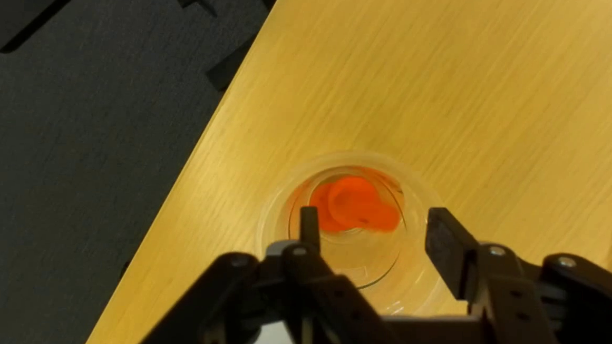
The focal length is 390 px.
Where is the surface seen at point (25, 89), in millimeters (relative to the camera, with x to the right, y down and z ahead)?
(-991, -291, 1369)

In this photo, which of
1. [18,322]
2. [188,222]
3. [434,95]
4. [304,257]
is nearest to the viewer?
[304,257]

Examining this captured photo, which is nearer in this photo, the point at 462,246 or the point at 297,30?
the point at 462,246

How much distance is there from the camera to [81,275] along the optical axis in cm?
144.6

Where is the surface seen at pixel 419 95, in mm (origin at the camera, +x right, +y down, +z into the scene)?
(82, -55, 281)

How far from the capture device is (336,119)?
288mm

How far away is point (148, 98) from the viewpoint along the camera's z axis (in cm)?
133.7

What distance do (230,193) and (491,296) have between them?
0.232m

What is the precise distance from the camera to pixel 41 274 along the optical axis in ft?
4.790

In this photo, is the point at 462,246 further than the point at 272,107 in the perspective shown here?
No

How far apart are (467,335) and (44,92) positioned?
1.628 meters

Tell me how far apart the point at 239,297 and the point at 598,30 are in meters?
0.302

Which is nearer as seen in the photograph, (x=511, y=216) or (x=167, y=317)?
(x=167, y=317)

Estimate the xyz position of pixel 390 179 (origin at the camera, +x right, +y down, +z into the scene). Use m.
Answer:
(0.064, 0.006, 0.291)

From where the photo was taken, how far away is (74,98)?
135.9 cm

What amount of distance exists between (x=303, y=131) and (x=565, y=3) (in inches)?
7.86

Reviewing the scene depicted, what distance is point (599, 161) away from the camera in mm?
278

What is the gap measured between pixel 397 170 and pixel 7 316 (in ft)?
5.968

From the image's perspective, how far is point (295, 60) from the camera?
0.284 metres

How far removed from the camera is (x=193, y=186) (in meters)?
0.302

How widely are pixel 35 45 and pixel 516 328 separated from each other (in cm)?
167.0

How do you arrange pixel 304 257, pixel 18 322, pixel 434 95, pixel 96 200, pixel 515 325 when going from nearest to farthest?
pixel 515 325 < pixel 304 257 < pixel 434 95 < pixel 96 200 < pixel 18 322

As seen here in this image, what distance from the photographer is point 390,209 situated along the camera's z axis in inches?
11.56
